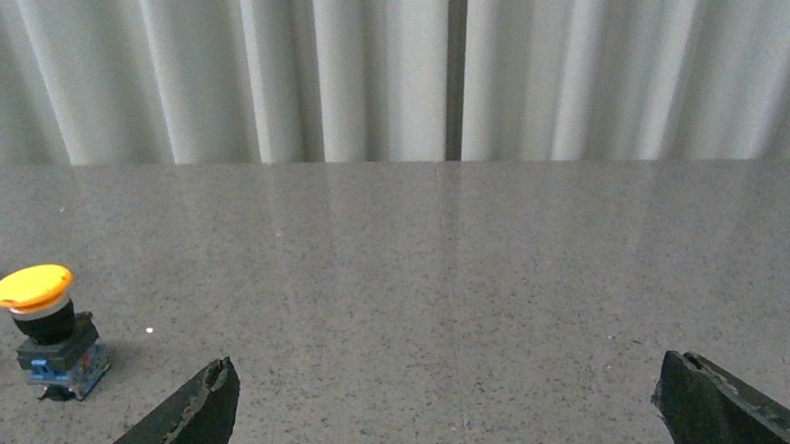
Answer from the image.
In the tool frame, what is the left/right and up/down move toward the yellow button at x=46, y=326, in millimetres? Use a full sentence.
The in-plane displacement from the gripper axis to the yellow button at x=46, y=326 amounts to 201 millimetres left and 111 millimetres down.
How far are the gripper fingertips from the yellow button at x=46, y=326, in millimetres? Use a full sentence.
The yellow button at x=46, y=326 is located 277 millimetres from the end effector's fingertips.
